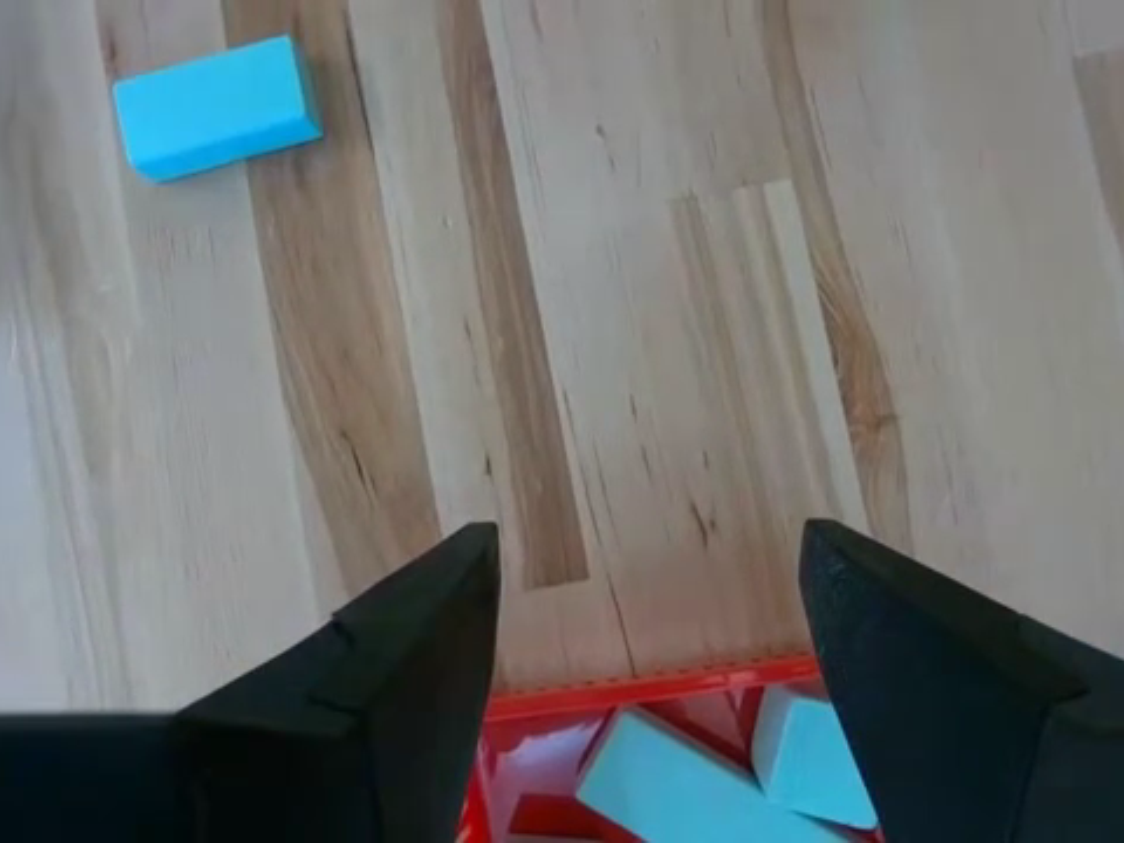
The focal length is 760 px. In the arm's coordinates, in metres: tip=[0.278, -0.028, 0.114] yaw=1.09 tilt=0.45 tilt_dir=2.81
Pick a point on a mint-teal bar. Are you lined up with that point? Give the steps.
Mint-teal bar: pixel (218, 108)
Spot straight below the gripper: (656, 527)
Gap right in the image ≈ -0.137 m
Gap up in the image ≈ 0.134 m
Image right, in the arm's axes = (cos(yaw), sin(yaw)) = (cos(1.09), sin(1.09)) = (0.462, 0.887)
Image up, in the arm's axes = (-sin(yaw), cos(yaw)) = (-0.887, 0.462)
Move = gap right × image right + gap up × image up = -0.137 × (0.462, 0.887) + 0.134 × (-0.887, 0.462) = (-0.182, -0.060) m
Goal = tip + move = (0.278, -0.028) + (-0.182, -0.060) = (0.096, -0.088) m
Distance to move = √((-0.182)² + (-0.060)²) = 0.192 m
Lined up (within 0.02 m)? 0.192 ≥ 0.02, so no
